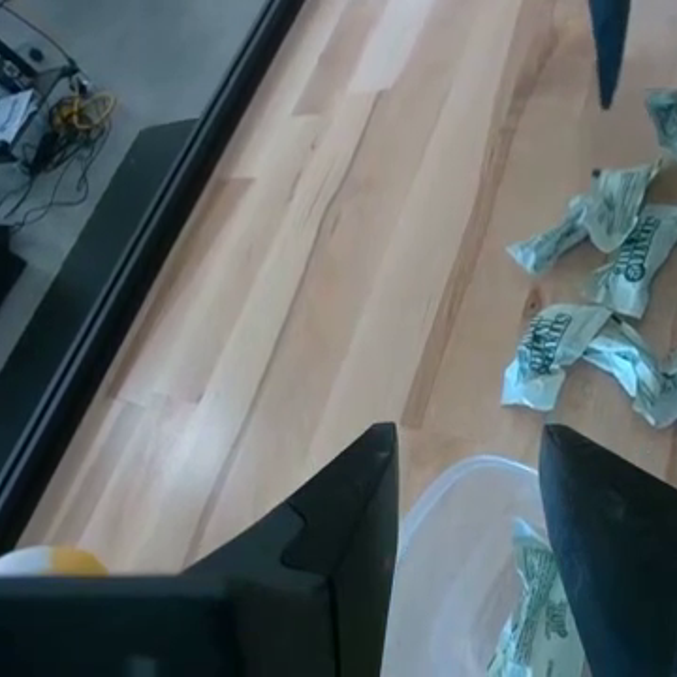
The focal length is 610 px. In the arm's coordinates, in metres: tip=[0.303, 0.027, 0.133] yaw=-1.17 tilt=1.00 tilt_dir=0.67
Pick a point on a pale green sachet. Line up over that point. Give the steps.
Pale green sachet: pixel (617, 284)
Going straight down, the gripper lands at: (592, 597)
Offset right in the picture ≈ 0.032 m
Offset up in the picture ≈ 0.116 m
Picture right, in the arm's axes = (cos(yaw), sin(yaw)) = (cos(-1.17), sin(-1.17)) = (0.390, -0.921)
Picture up, in the arm's axes = (-sin(yaw), cos(yaw)) = (0.921, 0.390)
Move = offset right × picture right + offset up × picture up = 0.032 × (0.390, -0.921) + 0.116 × (0.921, 0.390) = (0.119, 0.016) m
New position = tip + move = (0.303, 0.027) + (0.119, 0.016) = (0.422, 0.043) m
Distance to move = √(0.119² + 0.016²) = 0.120 m
Lined up already (within 0.02 m)? 0.120 ≥ 0.02, so no
